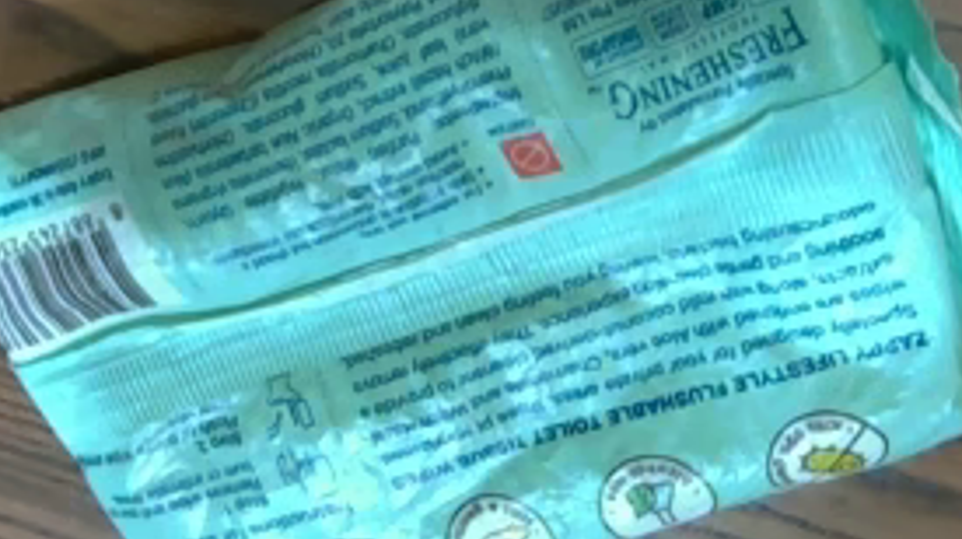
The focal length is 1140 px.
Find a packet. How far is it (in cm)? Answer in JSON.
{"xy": [501, 271], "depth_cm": 12.2}
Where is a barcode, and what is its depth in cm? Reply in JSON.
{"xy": [50, 285], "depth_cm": 13.1}
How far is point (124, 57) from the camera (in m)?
0.149
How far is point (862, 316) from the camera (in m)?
0.114
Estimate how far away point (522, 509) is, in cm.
12.9
